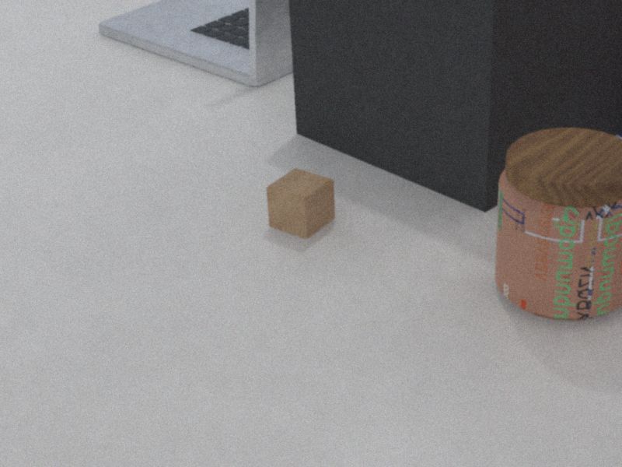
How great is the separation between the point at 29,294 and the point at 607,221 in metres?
0.375

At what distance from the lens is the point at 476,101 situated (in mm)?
761

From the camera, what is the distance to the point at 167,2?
1.194 meters

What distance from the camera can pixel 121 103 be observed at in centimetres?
99.6

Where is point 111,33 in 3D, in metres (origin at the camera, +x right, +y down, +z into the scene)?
(-0.205, -0.206, 1.134)

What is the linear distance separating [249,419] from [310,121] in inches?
13.82

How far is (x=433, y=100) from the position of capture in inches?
31.18

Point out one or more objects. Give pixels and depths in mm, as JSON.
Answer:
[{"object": "jar", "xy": [561, 224], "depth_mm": 640}]

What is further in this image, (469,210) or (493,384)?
(469,210)

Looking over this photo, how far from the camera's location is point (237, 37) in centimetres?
109.2

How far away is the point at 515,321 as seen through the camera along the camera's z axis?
0.683m

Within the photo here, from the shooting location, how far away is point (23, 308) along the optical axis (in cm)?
72.0

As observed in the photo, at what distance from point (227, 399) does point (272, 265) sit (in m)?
0.143

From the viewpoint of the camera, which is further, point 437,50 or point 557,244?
point 437,50

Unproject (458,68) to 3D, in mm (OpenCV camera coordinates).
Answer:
(102, -114, 762)

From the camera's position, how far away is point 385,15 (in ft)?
2.605

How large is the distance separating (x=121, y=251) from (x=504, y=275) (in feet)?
0.882
